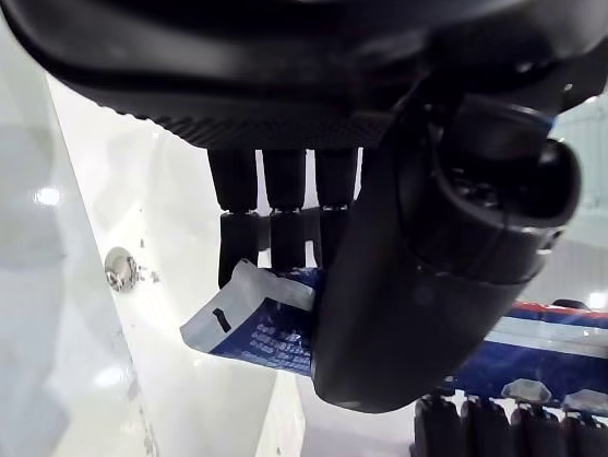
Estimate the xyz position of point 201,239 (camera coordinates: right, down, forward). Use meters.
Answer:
(-0.141, 0.017, 0.481)

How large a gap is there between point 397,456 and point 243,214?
2.237 feet

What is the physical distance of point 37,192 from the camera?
172mm

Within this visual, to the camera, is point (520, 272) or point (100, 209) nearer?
point (520, 272)

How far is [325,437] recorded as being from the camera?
24.44 inches

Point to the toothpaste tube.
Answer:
(266, 325)

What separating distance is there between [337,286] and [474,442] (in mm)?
98

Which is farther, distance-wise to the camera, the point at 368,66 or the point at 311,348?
the point at 311,348

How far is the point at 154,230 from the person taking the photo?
472mm

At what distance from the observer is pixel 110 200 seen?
425 millimetres

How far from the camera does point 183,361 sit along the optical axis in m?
0.471

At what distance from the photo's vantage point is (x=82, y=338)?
174 mm

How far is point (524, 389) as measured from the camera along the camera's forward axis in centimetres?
10.0

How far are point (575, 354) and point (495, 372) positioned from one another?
2.4cm

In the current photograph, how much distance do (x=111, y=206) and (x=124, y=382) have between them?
0.929 ft

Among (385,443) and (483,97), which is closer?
(483,97)

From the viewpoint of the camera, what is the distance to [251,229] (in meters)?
0.136

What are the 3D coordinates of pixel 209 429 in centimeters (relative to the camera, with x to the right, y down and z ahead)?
(-10.9, 23.2, 38.4)
